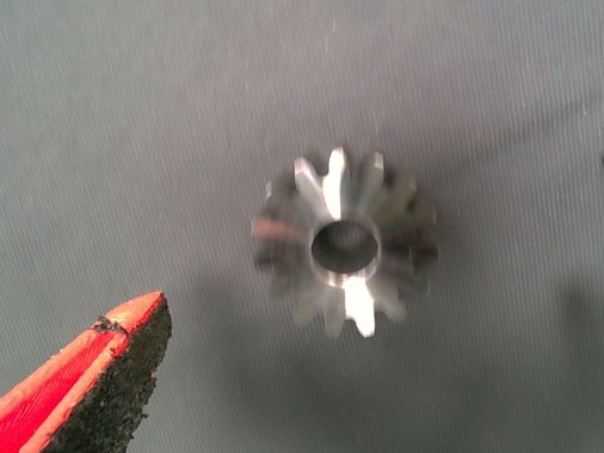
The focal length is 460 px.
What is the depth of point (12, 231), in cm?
12.7
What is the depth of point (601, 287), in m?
0.13
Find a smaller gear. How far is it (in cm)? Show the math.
Location: (347, 248)
Endpoints: (344, 151), (344, 323)
Apparent span = 323 - 151 = 172 px
Physical span: about 3.9 cm
Depth = focal length * physical span / apparent span = 460 * 3.9 / 172 = 10.4 cm
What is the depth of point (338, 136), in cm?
12.0
